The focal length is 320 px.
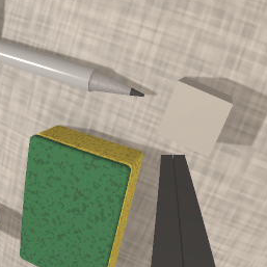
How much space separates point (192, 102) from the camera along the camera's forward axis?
0.176 m

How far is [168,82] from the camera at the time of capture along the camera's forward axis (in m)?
0.211

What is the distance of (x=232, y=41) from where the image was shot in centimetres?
19.3

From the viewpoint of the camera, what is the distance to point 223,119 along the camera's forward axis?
0.174 m

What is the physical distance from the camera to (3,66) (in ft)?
0.798

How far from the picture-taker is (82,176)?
0.663 ft
